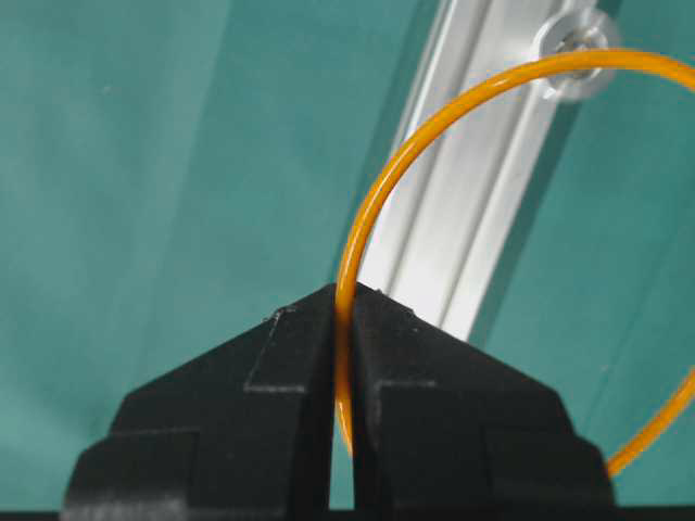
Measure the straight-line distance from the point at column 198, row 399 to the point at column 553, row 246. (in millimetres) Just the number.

300

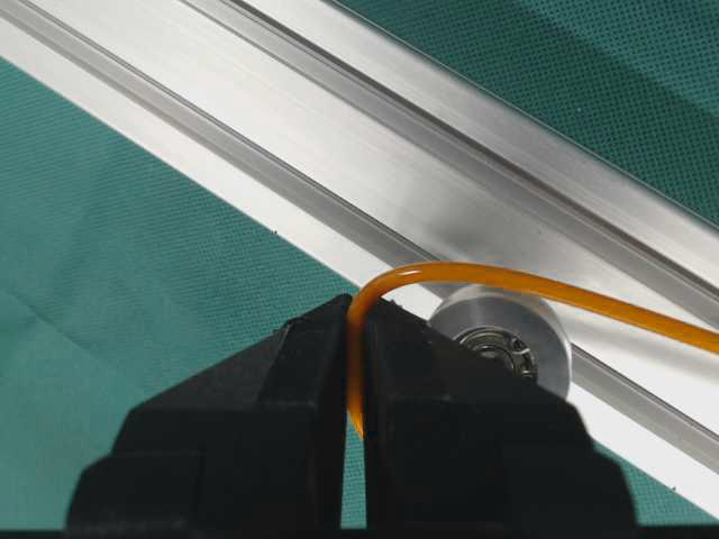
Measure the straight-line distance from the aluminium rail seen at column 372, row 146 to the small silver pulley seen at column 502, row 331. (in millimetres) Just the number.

74

